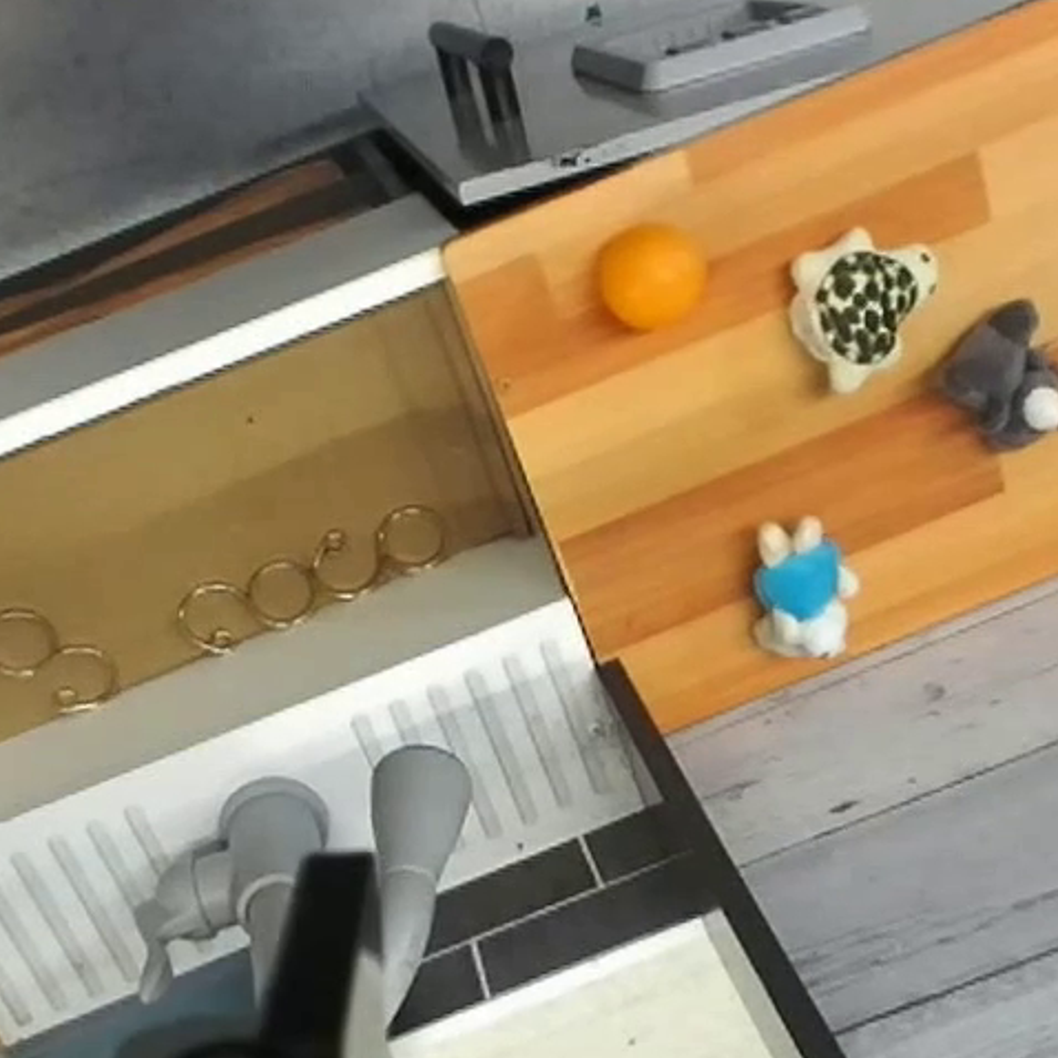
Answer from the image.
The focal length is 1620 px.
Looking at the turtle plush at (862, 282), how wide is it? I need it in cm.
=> I'd say 6.9 centimetres.
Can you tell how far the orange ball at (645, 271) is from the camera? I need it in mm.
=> About 678 millimetres from the camera.
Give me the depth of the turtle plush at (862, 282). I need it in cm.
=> It's about 71.4 centimetres away.
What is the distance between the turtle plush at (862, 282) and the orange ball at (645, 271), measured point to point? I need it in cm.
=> I get 10.4 centimetres.
